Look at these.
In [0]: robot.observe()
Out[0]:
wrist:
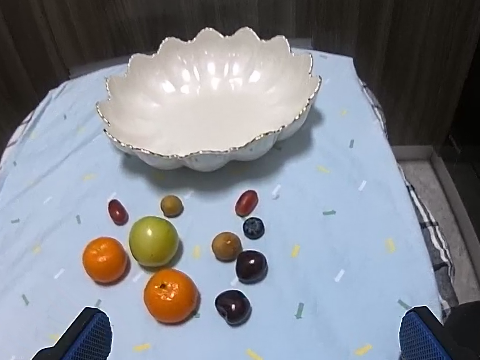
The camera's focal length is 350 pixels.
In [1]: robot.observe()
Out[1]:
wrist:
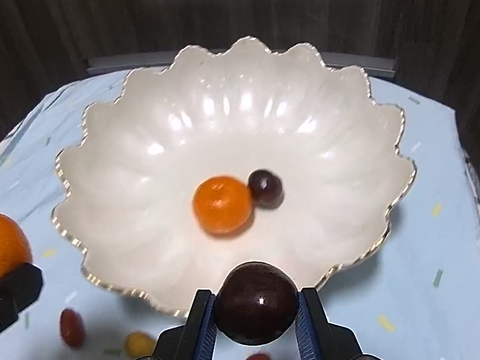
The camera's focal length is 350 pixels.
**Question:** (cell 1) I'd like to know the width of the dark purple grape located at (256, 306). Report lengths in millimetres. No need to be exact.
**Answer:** 26

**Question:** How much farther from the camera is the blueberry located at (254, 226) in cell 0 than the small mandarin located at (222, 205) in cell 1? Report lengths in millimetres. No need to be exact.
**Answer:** 88

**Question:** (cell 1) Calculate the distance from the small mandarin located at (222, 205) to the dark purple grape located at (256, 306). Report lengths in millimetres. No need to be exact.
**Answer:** 159

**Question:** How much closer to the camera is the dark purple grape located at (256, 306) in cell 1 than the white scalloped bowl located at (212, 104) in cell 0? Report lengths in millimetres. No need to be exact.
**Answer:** 388

